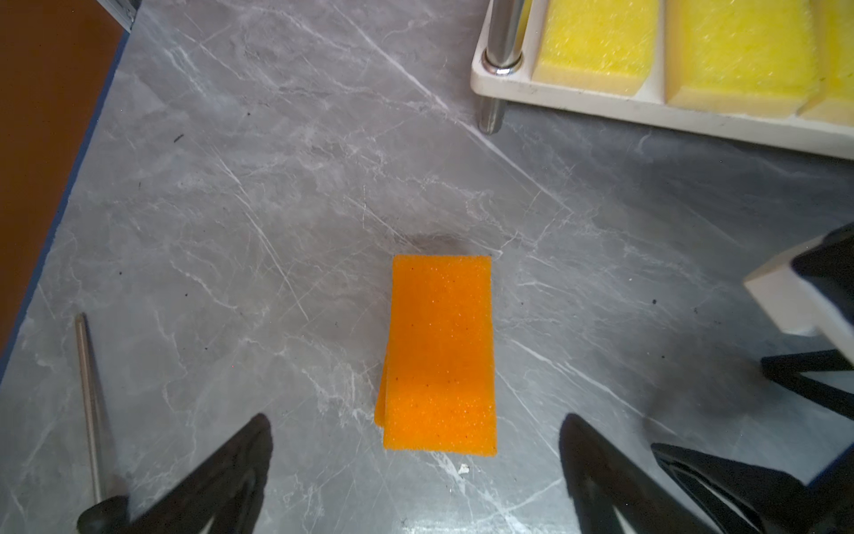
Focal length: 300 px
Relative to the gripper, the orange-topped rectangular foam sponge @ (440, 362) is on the right.
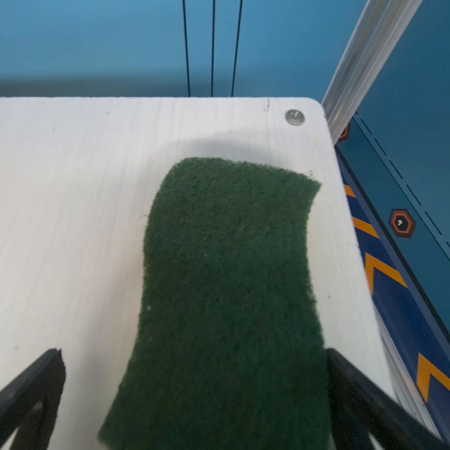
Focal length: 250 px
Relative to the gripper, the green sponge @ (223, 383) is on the right.
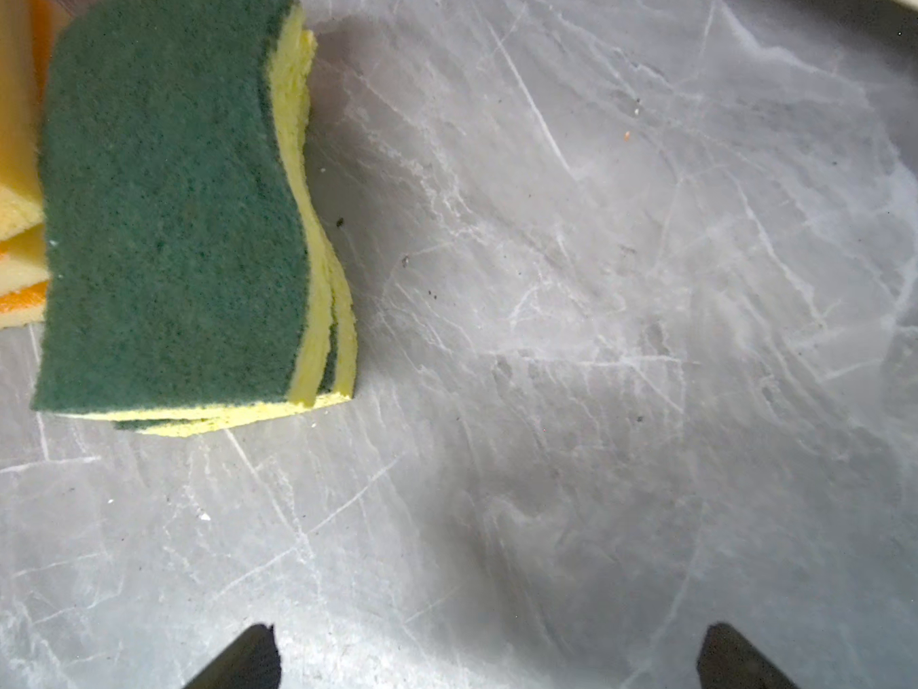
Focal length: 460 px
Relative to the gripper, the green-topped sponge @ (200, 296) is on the left.
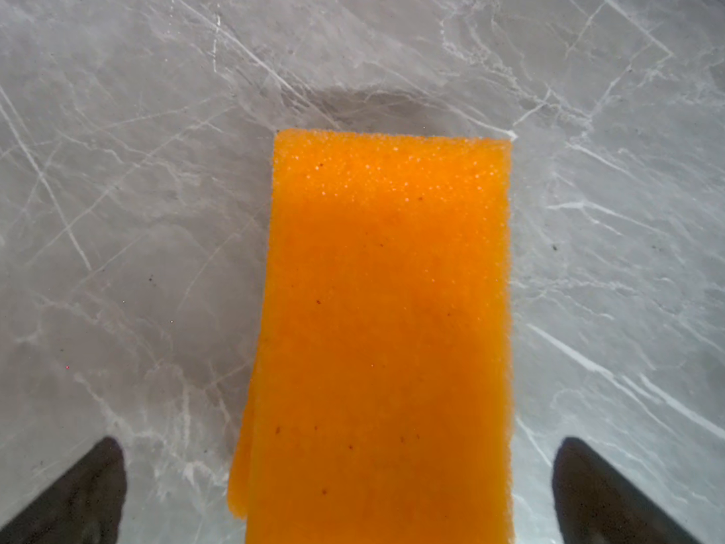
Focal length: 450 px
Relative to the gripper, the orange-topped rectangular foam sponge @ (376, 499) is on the right.
